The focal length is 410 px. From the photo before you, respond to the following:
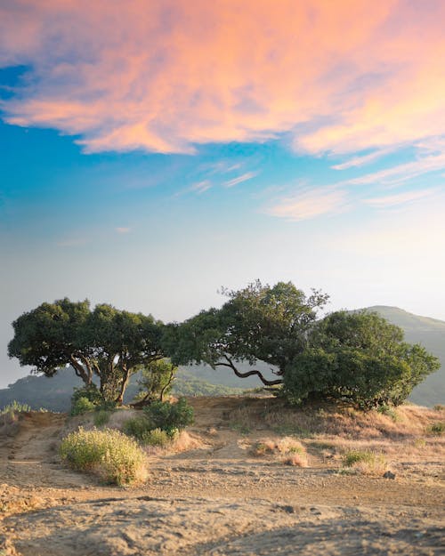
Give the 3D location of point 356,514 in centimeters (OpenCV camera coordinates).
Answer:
(249, 441, 768)

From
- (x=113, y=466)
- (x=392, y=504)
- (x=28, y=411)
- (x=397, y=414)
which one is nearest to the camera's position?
(x=392, y=504)

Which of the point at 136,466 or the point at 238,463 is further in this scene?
the point at 238,463

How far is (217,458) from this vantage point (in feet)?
51.8

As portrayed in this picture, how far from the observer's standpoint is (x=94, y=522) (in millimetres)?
7574

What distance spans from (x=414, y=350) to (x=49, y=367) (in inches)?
1105

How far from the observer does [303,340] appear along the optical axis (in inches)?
1083

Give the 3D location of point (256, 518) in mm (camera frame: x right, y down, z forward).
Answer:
(638, 4474, 7680)

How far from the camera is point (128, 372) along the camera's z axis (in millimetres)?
32531

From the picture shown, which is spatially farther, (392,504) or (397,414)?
(397,414)

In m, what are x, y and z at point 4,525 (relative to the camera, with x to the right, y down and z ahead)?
(-4.03, 4.56, 7.60)

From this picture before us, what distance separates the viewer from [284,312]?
29484 mm

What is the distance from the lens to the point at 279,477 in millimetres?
12367

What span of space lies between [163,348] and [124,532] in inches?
854

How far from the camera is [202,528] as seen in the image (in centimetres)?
724

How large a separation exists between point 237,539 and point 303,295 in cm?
2415

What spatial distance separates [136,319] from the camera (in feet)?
101

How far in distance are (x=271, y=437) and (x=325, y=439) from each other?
2.70m

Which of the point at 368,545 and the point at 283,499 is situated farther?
the point at 283,499

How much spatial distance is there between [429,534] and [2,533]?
6906 millimetres

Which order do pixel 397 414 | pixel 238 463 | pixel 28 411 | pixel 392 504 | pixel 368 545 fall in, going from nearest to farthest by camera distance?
pixel 368 545 → pixel 392 504 → pixel 238 463 → pixel 397 414 → pixel 28 411

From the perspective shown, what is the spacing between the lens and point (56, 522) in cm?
770

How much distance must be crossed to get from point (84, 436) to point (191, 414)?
26.6 ft
